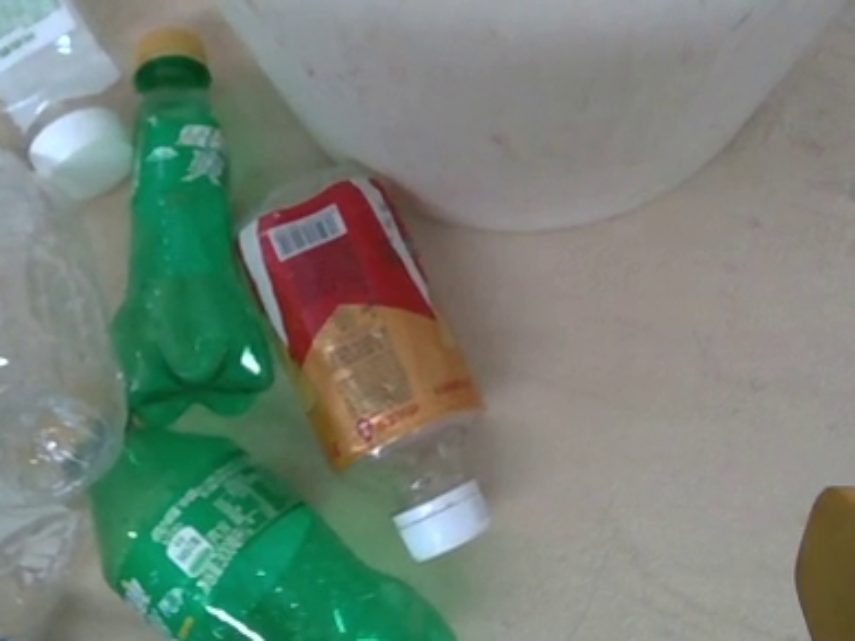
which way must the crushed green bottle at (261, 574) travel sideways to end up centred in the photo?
right
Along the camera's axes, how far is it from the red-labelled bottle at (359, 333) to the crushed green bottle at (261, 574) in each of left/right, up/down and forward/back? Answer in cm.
3.0 centimetres to the left, 7.2 centimetres down, 1.8 centimetres back
